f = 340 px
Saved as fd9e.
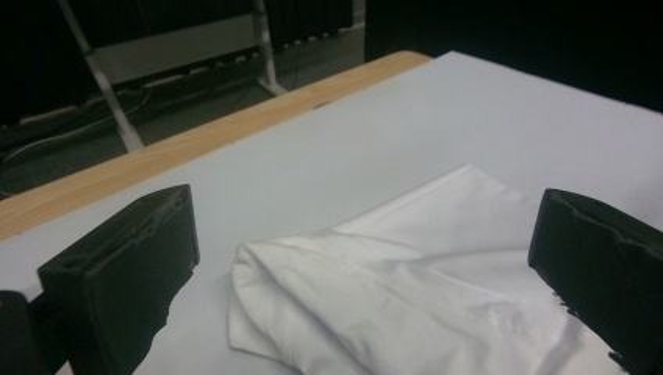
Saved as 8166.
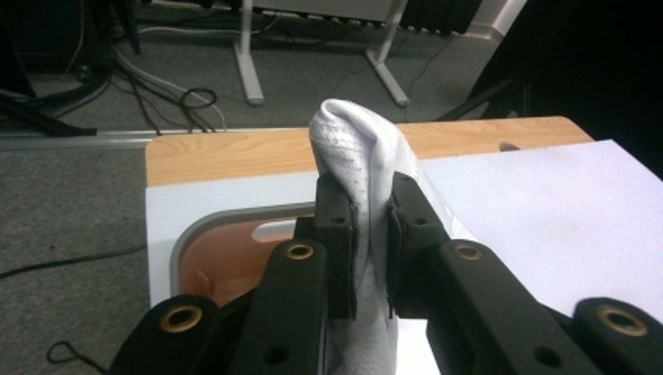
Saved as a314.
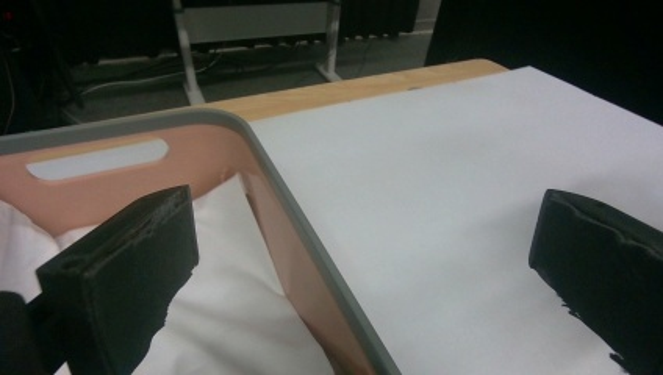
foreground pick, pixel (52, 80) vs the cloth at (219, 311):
The cloth at (219, 311)
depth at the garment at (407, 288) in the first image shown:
8.9 inches
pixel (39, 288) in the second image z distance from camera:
33.4 inches
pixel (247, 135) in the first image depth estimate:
16.7 inches
